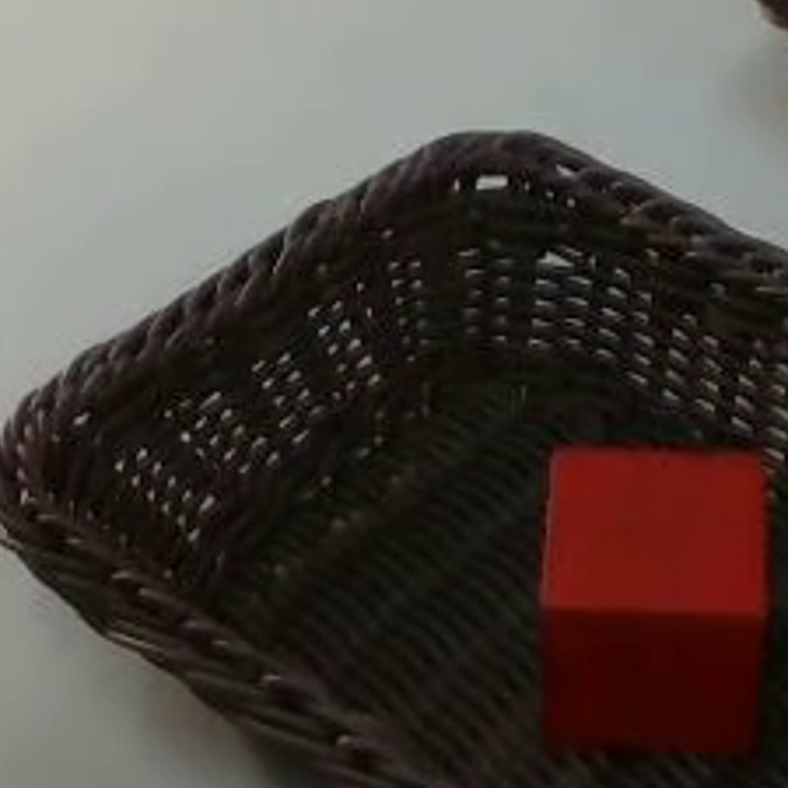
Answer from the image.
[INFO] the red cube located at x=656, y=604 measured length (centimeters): 6.9
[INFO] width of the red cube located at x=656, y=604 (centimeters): 4.9
